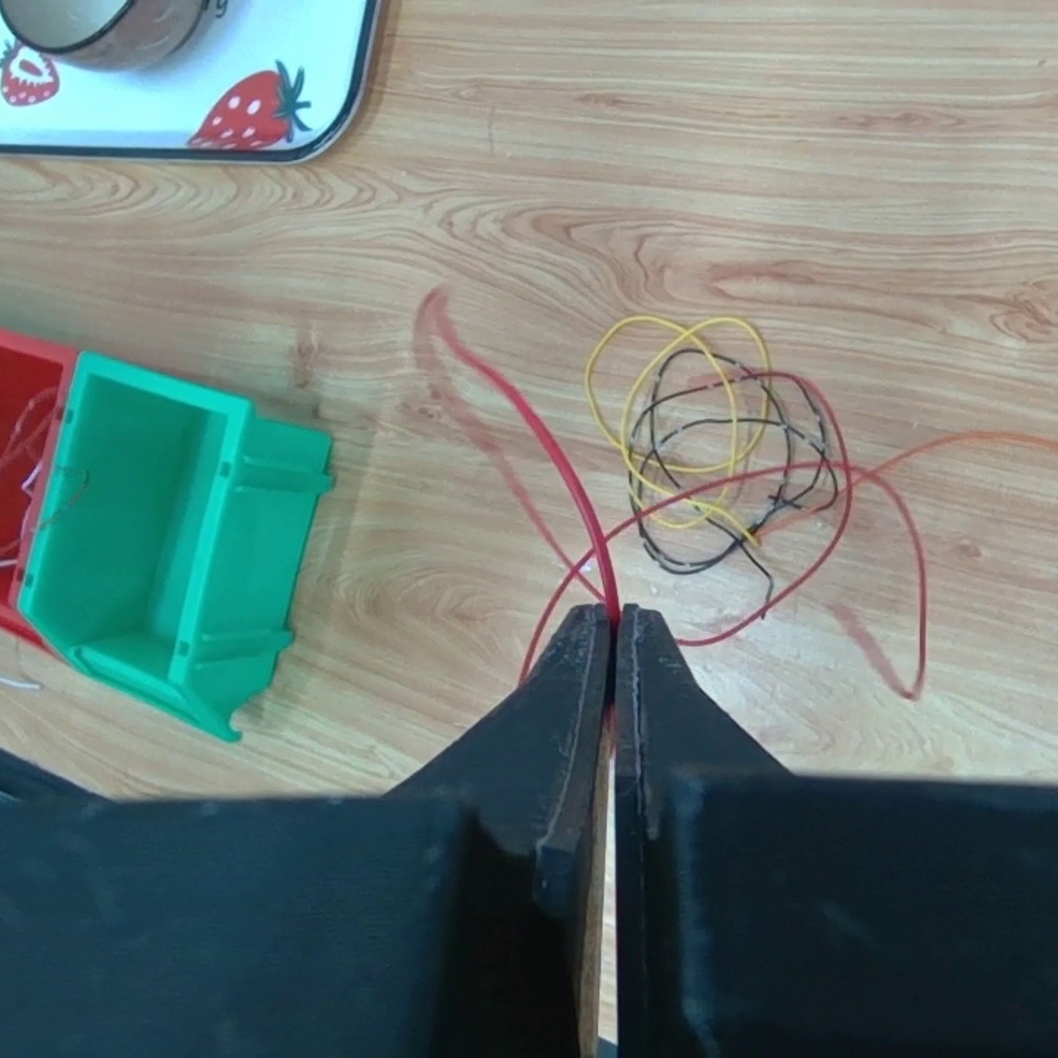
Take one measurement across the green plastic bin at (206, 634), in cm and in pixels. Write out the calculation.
True size ≈ 13.1 cm
Opposite edges: (44, 512), (292, 585)
Apparent size = √((292 - 44)² + (585 - 512)²) = 259 px
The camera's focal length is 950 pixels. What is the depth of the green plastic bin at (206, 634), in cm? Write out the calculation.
Distance from the camera = focal length · true size / apparent size = 950 · 13.1 / 259 = 48.1 cm
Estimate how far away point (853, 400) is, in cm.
41.8
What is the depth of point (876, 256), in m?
0.417
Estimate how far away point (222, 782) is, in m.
0.536
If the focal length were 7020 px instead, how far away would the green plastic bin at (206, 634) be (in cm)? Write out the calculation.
Distance from the camera = focal length · true size / apparent size = 7020 · 13.1 / 259 = 355.1 cm
